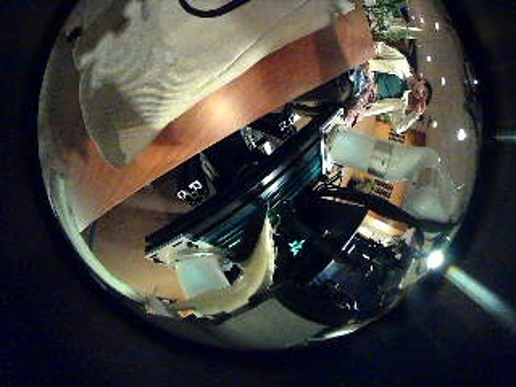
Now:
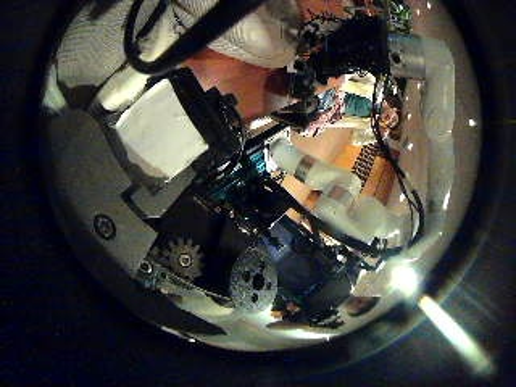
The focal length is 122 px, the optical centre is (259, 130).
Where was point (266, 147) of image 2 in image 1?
[323, 138]
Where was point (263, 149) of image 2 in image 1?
[320, 141]
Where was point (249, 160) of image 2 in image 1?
[302, 161]
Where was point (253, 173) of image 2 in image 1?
[307, 178]
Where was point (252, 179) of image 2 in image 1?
[305, 187]
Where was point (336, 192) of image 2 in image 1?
[426, 176]
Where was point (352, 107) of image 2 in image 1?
[383, 85]
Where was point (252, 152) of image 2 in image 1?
[307, 148]
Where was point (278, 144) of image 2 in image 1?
[336, 132]
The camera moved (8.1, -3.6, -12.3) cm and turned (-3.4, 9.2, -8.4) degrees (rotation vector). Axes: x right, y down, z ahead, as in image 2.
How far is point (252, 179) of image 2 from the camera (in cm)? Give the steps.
In image 1: (305, 187)
Lens distortion: too large to triangulate
Depth by eye ≈ 44.7 cm
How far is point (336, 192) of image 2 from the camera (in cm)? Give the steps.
In image 1: (426, 176)
Lens distortion: too large to triangulate
Depth by eye ≈ 26.3 cm
